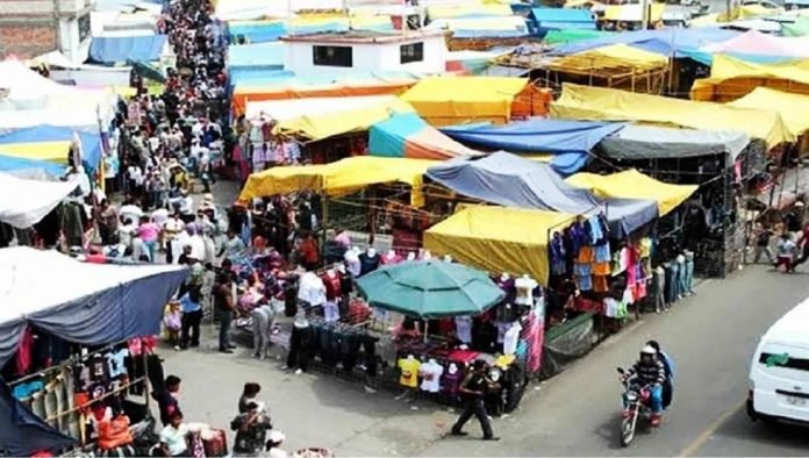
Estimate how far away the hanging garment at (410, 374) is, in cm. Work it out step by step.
Opposite edges: (409, 356), (409, 388)
Physical span ≈ 40.2 cm
Span in pixels = 388 - 356 = 32 px
Focal length ≈ 1230 px
Depth = focal length · physical span / span in pixels = 1230 · 40.2 / 32 = 1545.2 cm
